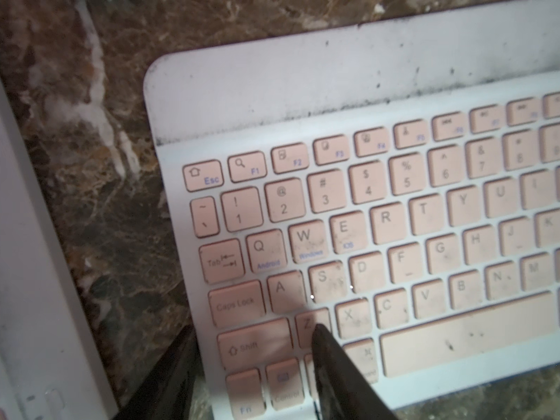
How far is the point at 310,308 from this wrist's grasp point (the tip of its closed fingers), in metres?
0.025

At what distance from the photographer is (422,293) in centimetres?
10.5

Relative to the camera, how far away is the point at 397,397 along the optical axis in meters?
0.111

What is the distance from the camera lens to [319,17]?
0.301ft

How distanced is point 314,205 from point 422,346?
0.243 ft

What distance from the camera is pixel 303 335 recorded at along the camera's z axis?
0.317 ft

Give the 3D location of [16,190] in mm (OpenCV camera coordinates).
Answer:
(-95, -7, 74)

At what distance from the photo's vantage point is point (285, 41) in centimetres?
8.9

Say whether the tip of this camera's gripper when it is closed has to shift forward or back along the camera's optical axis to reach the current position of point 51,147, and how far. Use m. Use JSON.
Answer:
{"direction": "back", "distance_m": 0.020}

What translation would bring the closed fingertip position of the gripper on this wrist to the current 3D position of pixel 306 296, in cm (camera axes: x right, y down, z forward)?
(2.1, -1.7, -0.1)

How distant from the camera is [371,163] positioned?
0.097 metres

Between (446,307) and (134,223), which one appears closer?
(134,223)

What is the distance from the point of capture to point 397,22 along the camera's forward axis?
0.318 ft

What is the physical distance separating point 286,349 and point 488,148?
0.366ft

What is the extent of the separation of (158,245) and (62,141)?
0.049 meters

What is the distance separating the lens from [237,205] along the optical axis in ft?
0.286

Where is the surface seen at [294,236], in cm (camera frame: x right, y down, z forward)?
(0.5, 0.9, 9.2)

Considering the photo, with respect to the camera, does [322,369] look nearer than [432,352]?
Yes

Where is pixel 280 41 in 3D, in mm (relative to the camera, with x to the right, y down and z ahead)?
(0, -60, 89)

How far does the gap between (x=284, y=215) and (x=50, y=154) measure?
0.088 meters

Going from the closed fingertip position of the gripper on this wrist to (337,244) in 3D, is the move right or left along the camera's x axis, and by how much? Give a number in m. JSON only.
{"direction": "right", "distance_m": 0.033}

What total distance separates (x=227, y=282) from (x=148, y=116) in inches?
2.55

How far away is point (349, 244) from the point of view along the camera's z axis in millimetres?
97
